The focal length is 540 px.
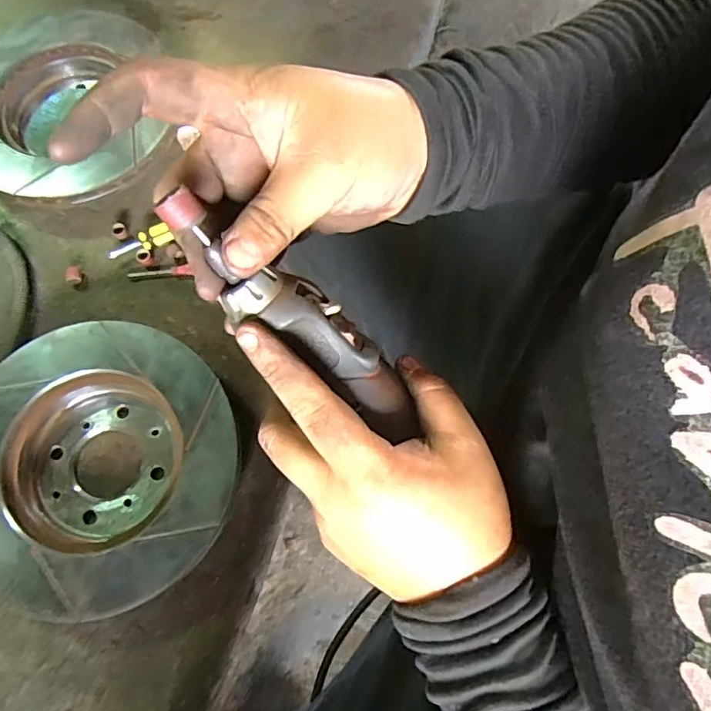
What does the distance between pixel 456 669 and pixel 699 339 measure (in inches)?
6.16

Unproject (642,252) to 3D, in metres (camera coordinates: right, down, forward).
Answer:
(0.094, -0.034, 0.183)

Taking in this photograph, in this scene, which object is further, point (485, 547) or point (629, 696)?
point (485, 547)

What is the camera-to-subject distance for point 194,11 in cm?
70.6

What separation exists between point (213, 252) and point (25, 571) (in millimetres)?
384

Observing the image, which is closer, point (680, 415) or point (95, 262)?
point (680, 415)

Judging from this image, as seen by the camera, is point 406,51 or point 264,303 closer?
point 264,303

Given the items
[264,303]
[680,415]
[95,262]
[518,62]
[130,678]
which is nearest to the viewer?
[680,415]

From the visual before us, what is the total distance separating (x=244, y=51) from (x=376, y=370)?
0.645 m

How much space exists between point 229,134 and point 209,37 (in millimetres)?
621

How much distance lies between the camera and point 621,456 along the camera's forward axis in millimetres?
181

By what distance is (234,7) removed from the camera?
712 mm

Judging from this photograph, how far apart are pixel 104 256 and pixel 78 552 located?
30.3 cm

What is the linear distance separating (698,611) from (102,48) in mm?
743

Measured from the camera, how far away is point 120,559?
1.464 feet

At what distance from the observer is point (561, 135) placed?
0.807 ft

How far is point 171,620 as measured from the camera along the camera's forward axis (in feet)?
1.561

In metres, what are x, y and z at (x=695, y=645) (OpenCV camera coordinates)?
(0.089, 0.076, 0.148)

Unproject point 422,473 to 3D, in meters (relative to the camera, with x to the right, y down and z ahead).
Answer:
(0.027, 0.048, 0.221)

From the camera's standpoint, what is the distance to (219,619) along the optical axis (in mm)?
484

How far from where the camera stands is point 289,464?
0.237 m

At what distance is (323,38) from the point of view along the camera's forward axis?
70.7cm

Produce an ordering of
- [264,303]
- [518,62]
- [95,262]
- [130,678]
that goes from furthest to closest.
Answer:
[95,262], [130,678], [518,62], [264,303]
